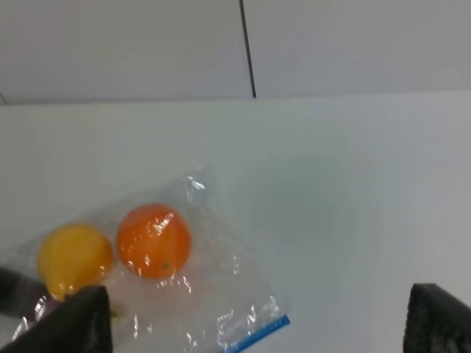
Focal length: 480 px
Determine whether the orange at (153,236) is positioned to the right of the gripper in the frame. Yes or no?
no
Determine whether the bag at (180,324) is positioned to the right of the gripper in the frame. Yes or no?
no
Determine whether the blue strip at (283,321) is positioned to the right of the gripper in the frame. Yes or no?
yes
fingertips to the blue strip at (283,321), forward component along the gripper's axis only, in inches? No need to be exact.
approx. 11 inches
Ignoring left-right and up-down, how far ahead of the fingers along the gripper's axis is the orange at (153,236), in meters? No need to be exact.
approx. 0.33 meters
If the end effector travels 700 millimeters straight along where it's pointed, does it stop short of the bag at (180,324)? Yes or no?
no
